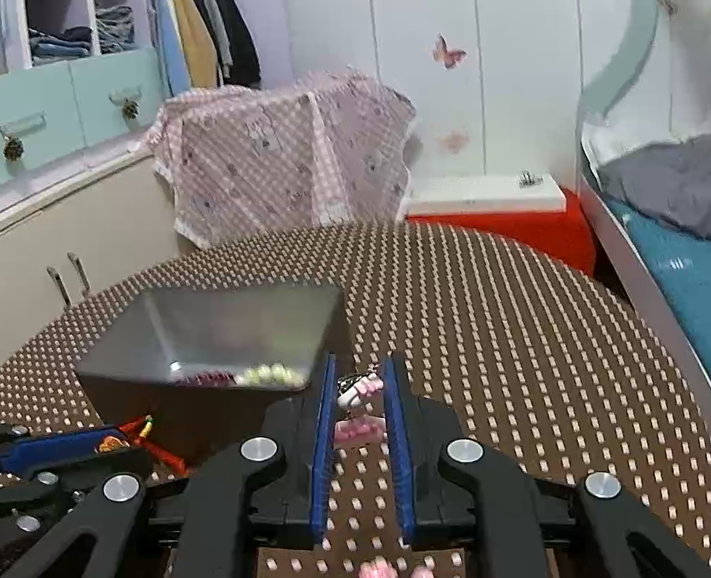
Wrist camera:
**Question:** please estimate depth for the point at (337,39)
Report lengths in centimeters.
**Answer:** I'd estimate 153.1 cm.

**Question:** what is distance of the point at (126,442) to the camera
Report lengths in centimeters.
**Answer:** Somewhere near 16.8 cm.

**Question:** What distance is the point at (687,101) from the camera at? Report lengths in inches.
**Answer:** The point at (687,101) sits about 50.8 in away.

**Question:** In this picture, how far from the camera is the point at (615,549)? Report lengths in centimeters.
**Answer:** It's 5.2 cm away.

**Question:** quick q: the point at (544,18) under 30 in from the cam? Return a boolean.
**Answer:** False

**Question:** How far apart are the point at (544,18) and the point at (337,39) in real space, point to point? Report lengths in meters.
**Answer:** approx 0.793 m

